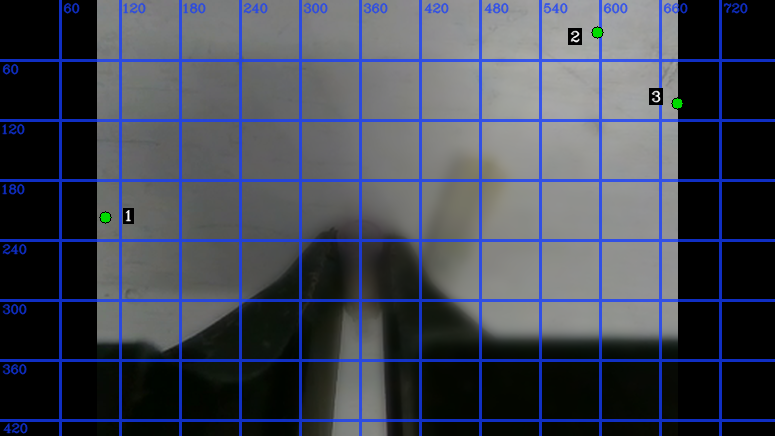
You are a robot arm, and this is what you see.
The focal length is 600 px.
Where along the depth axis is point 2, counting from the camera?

0.123 m.

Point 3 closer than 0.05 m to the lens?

Nope.

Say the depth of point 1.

0.147 m.

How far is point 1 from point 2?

0.123 m.

